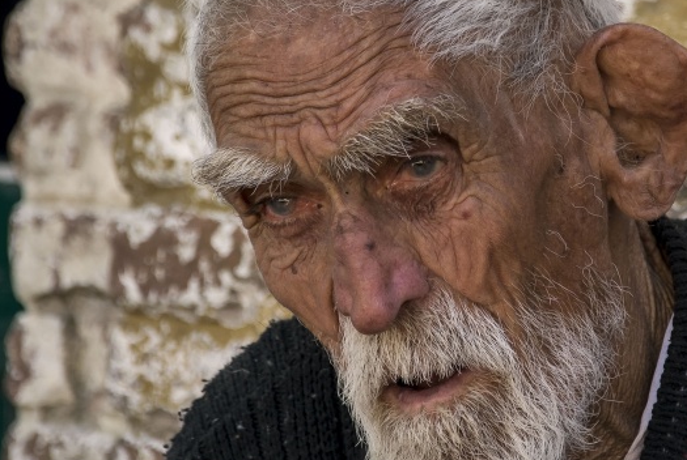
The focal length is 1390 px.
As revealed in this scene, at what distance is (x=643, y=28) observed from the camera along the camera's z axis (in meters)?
1.80

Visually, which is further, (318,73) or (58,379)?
(58,379)

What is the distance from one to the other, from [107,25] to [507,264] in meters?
1.32

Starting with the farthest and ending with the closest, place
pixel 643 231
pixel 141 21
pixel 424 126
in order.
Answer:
pixel 141 21 > pixel 643 231 > pixel 424 126

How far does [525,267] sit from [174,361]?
1.06 meters

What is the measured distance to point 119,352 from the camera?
272 centimetres

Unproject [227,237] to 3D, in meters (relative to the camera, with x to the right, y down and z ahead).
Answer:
(-0.22, 0.01, 2.60)

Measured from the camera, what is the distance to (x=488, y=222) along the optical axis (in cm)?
176

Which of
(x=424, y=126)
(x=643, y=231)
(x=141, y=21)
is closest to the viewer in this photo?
(x=424, y=126)

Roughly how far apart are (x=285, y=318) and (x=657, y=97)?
88 cm

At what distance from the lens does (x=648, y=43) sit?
181 centimetres

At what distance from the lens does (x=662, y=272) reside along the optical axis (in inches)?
82.8

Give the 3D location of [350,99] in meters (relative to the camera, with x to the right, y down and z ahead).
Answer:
(0.01, -0.16, 1.74)

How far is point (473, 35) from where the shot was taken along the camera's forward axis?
1762mm

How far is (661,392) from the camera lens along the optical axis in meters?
1.85

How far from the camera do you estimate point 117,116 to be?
2.81 m

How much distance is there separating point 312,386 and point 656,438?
23.2 inches

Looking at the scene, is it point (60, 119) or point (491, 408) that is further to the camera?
point (60, 119)

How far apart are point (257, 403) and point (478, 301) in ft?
1.84

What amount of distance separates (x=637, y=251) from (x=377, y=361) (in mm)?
467

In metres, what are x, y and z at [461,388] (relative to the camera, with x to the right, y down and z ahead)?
(0.15, 0.21, 1.81)

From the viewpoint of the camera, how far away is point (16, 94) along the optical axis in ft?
12.0

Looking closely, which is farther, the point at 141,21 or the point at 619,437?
the point at 141,21
